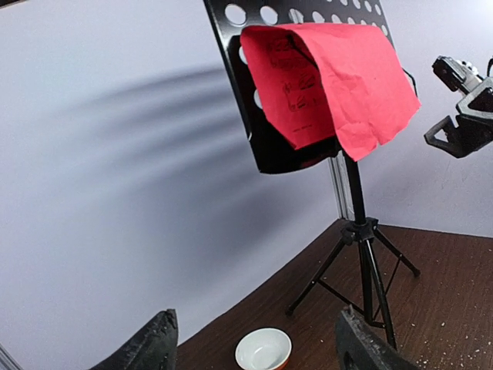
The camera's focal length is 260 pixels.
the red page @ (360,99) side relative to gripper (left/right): right
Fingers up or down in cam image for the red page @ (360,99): up
